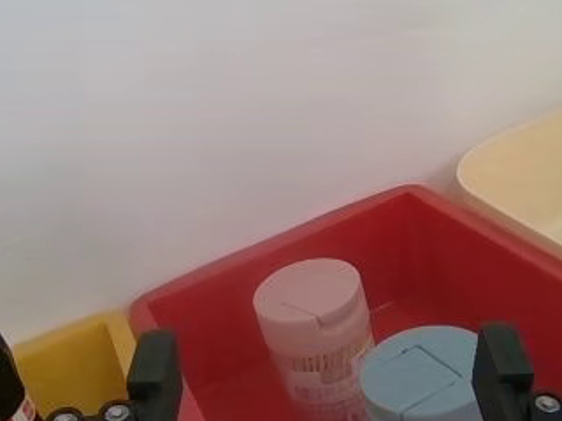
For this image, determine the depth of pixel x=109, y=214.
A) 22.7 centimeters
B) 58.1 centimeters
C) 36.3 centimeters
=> C) 36.3 centimeters
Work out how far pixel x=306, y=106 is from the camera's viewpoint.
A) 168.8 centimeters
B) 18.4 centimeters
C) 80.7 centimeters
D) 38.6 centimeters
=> D) 38.6 centimeters
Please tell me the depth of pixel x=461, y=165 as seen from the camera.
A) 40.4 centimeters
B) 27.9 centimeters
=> A) 40.4 centimeters
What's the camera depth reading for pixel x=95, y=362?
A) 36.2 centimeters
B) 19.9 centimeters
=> A) 36.2 centimeters
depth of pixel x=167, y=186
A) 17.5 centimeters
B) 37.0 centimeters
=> B) 37.0 centimeters
